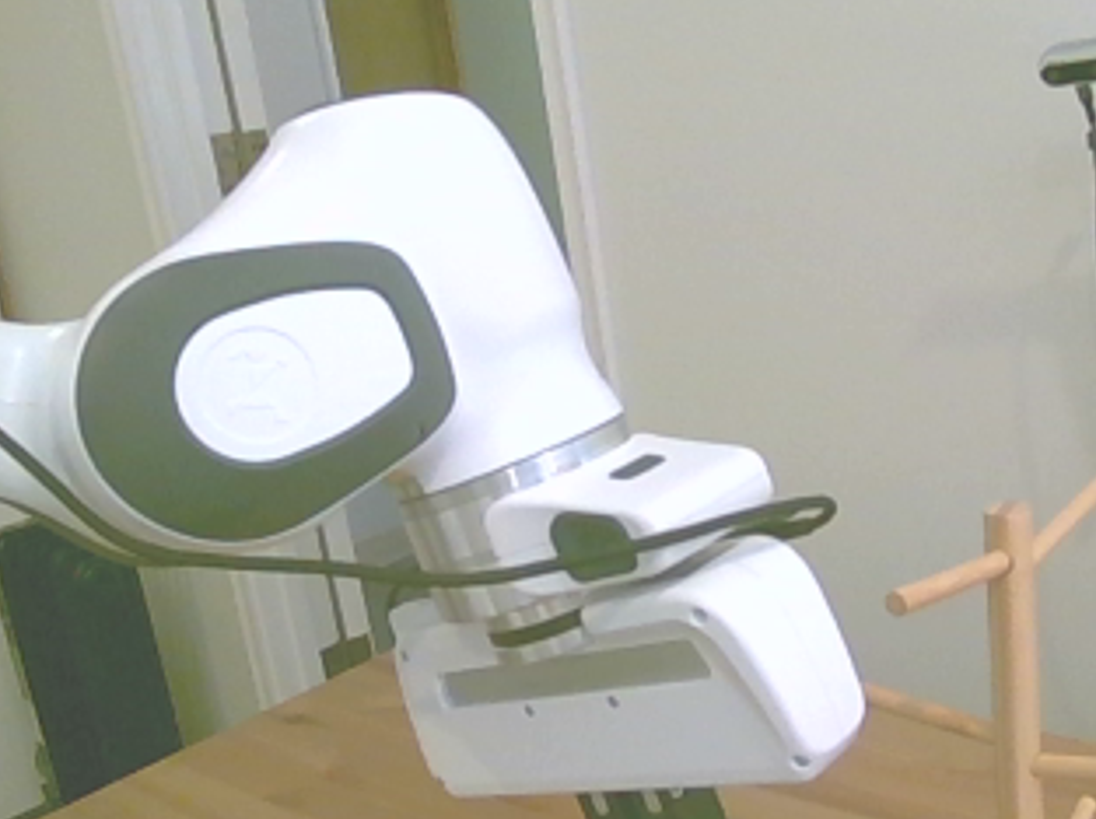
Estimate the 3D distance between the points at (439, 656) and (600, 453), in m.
0.120
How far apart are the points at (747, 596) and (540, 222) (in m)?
0.147
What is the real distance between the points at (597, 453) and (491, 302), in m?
0.060
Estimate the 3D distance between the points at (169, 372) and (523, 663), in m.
0.174
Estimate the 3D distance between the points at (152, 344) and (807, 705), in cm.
21.9
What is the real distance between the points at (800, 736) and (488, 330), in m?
0.163
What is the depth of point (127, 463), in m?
0.390
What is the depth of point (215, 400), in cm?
39.0
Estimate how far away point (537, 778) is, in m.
0.514
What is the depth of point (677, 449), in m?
0.469
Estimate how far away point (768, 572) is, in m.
0.433
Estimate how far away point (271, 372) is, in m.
0.397
